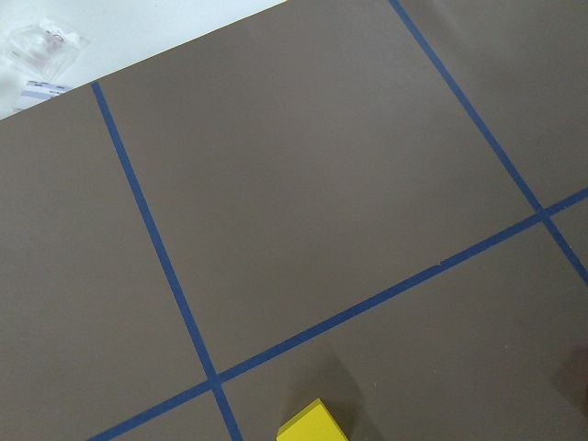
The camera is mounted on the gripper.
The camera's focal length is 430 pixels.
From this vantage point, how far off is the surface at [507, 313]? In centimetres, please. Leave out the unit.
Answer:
45.1
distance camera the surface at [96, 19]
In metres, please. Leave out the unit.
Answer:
0.680
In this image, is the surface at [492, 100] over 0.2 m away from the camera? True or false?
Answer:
true
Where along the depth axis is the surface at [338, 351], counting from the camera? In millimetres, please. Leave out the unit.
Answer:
445
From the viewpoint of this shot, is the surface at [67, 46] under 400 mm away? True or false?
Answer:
false
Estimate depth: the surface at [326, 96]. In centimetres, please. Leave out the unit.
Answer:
52.8
